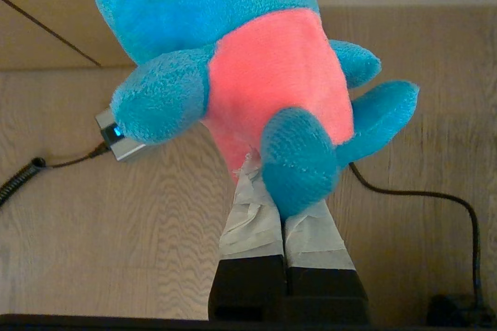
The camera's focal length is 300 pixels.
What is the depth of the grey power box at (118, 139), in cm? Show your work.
Real size ≈ 10.5 cm
Edges: (95, 117), (136, 156)
Apparent size = √((136 − 95)² + (156 − 117)²) = 57 px
Distance = focal length × real size ÷ apparent size = 300 × 10.5 ÷ 57 = 55.3 cm
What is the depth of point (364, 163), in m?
0.59
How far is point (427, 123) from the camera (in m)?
0.59
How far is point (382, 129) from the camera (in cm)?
13.6
